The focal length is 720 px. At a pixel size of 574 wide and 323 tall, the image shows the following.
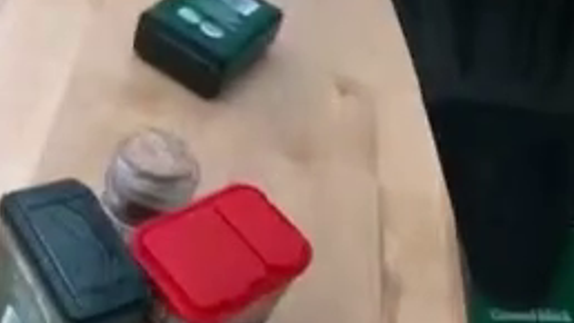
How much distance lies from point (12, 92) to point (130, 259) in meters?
0.182

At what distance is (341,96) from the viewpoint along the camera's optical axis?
0.509 meters

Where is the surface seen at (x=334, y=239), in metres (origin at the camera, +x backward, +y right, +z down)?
(-0.417, 0.029, 0.045)

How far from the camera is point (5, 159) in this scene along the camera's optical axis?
14.86 inches

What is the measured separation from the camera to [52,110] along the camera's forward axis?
1.343 feet

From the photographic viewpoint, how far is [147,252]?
0.882 ft

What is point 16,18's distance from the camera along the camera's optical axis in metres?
0.447

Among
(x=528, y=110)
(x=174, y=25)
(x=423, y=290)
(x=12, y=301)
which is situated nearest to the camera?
(x=528, y=110)

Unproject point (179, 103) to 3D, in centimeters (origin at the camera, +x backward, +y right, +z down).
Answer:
(-44.9, -6.1, -3.3)

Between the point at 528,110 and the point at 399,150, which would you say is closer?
the point at 528,110

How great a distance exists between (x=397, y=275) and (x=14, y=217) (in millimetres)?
223

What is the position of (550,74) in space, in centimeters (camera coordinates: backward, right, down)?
(-10.5, 4.0, -1.3)

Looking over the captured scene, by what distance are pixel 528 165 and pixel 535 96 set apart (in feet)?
0.036

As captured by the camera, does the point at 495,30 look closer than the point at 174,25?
Yes

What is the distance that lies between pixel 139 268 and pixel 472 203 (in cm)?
16.9

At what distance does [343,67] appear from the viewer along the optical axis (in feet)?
1.750

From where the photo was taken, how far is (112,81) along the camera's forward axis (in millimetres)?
440

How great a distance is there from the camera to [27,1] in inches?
18.14

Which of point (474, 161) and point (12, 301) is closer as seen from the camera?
point (474, 161)

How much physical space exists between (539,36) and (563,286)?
0.135ft

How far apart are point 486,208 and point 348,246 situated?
11.91 inches

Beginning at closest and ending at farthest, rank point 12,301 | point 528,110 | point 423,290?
point 528,110 → point 12,301 → point 423,290

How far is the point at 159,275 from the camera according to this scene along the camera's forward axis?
26.5cm
